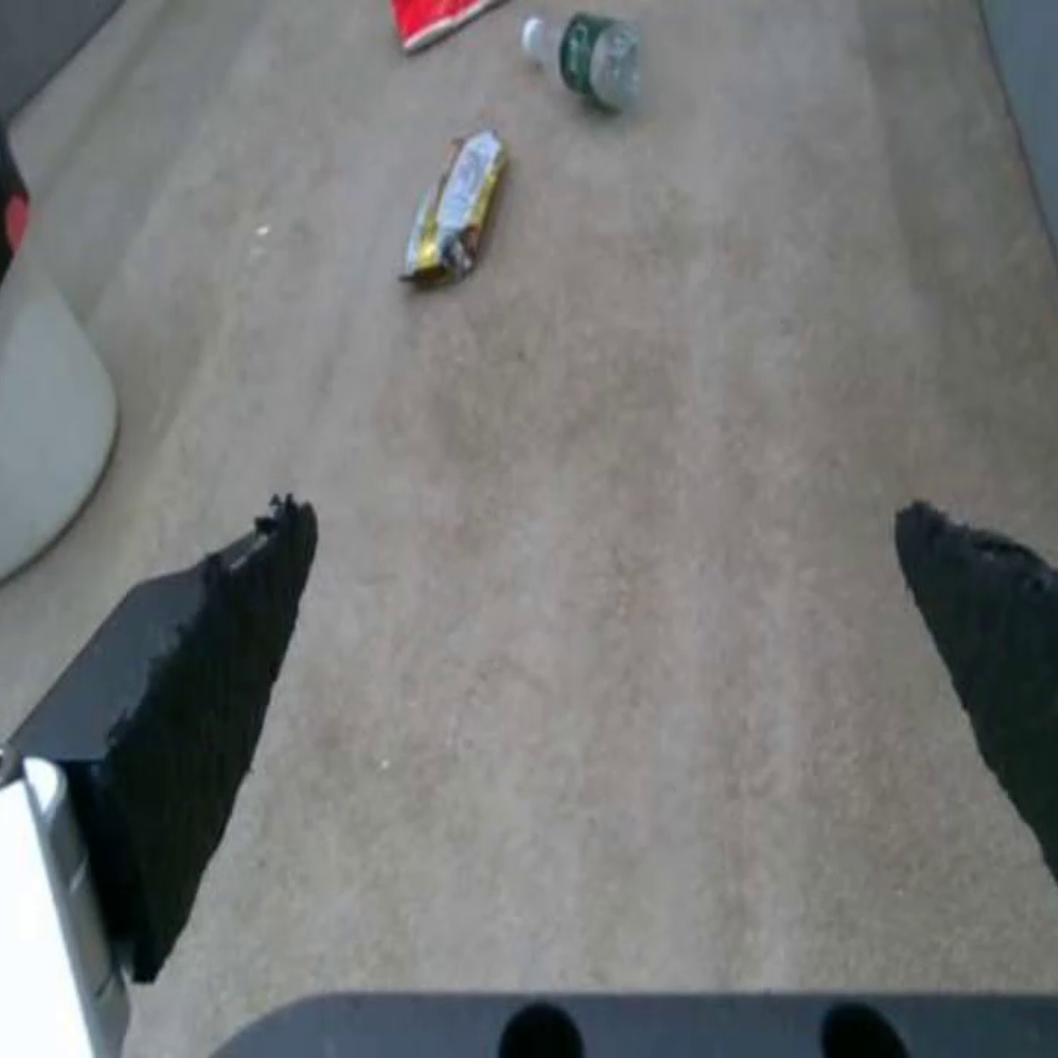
From the image, estimate how long the snack wrapper at (454,215) really is. Measure in cm. Reply in plain English. -> At its longest, the snack wrapper at (454,215) measures roughly 15.1 centimetres.
